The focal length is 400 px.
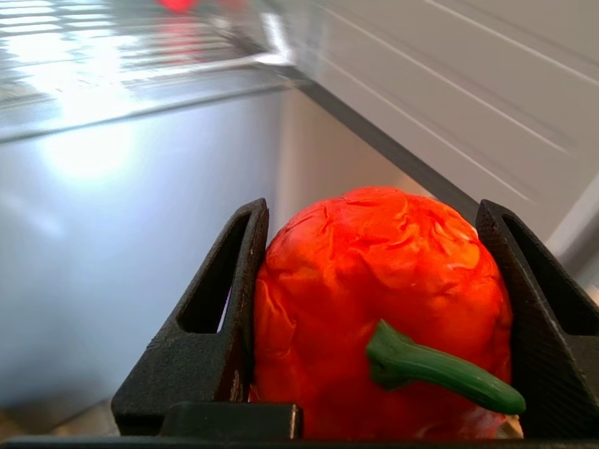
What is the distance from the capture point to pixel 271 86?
27.56 inches

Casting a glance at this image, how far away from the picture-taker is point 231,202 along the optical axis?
824 mm

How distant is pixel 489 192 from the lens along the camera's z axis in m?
0.362

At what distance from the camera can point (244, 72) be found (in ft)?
2.159

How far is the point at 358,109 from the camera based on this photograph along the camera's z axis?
18.87 inches

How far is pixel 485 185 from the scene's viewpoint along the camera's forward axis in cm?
36.4

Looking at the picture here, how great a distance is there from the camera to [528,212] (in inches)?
13.09

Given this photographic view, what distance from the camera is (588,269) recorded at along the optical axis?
302 mm
